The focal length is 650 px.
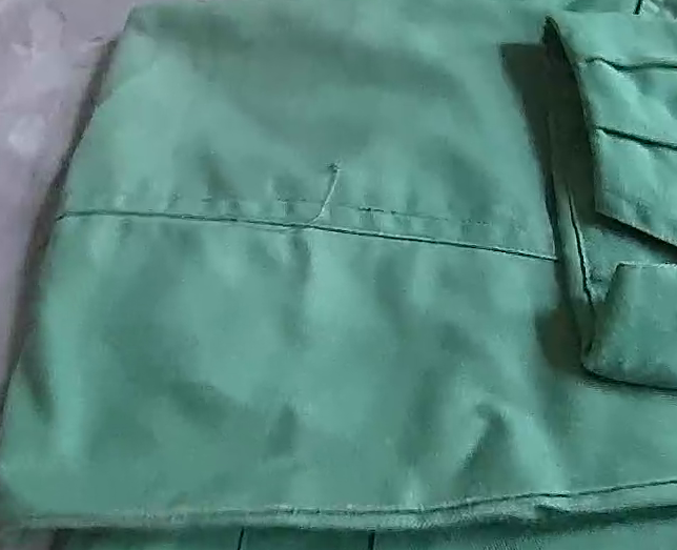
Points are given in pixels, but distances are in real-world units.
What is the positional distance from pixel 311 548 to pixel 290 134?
0.127 meters

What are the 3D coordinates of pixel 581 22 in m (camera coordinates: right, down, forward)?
(0.080, -0.093, 0.205)

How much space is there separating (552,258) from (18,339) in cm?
16.9

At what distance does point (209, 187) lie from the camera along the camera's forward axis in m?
0.199

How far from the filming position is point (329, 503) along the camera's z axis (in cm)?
14.9

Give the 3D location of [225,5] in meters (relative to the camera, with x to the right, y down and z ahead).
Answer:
(-0.047, -0.110, 0.243)

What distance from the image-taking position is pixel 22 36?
0.274 m

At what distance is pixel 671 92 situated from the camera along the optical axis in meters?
0.196

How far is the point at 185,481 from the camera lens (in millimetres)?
152

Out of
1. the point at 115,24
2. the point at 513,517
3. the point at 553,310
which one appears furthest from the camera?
the point at 115,24

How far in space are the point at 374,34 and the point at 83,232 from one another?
0.391ft

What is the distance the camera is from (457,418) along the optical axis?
0.156 m

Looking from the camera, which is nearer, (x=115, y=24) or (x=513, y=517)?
(x=513, y=517)

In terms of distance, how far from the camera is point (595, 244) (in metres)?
0.177

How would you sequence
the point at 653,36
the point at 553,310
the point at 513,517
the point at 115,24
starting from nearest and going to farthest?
1. the point at 513,517
2. the point at 553,310
3. the point at 653,36
4. the point at 115,24

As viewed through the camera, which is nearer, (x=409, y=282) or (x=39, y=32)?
(x=409, y=282)

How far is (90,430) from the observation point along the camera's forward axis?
16.0cm

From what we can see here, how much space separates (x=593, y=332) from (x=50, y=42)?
26.1 centimetres

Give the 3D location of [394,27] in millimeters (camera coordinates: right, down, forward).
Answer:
(18, -91, 224)

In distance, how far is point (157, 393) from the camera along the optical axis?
164mm

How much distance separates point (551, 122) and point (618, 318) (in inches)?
2.88

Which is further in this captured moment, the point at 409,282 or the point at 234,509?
the point at 409,282

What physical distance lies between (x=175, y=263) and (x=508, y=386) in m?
0.100
